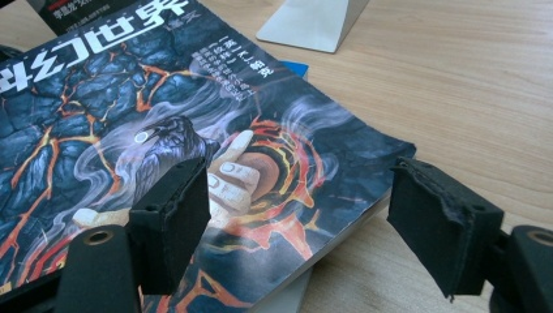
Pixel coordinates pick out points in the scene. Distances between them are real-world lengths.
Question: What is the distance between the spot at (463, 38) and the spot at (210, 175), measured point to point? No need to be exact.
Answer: 238mm

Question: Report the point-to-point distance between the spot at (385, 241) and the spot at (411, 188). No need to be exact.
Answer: 77mm

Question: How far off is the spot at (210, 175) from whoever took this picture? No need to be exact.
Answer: 125mm

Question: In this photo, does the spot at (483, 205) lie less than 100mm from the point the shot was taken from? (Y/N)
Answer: Y

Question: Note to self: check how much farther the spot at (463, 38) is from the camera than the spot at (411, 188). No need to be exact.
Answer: 149mm

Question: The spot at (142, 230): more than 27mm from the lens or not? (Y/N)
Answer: Y

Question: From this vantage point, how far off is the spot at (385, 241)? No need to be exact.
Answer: 149mm

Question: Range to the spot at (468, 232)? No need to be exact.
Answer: 63mm

